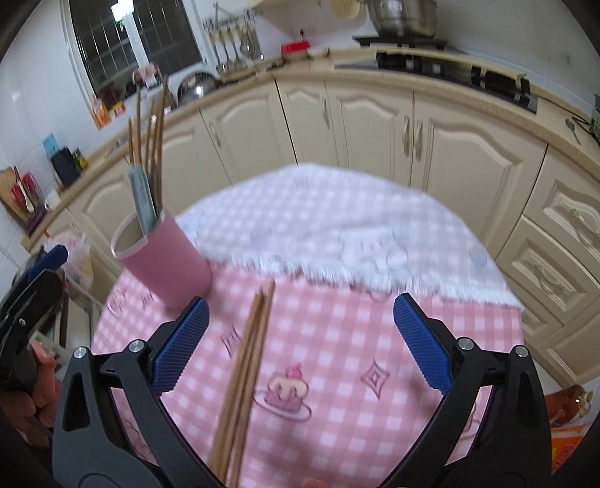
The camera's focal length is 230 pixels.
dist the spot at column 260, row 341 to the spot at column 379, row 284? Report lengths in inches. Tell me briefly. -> Around 5.1in, point to point.
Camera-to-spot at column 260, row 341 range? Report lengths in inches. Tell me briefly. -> Looks like 8.1in.
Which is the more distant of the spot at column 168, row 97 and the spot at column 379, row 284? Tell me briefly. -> Farther: the spot at column 168, row 97
